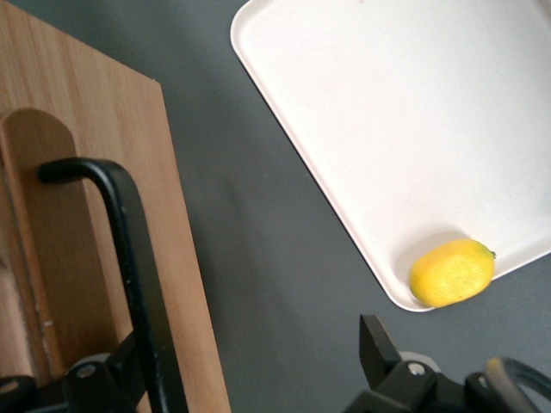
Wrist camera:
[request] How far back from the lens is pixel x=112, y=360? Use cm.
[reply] 10.7
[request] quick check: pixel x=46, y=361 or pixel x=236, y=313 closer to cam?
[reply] pixel x=46, y=361
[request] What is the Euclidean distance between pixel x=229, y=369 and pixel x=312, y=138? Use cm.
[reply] 30.7
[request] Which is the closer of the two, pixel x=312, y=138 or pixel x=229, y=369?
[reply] pixel x=312, y=138
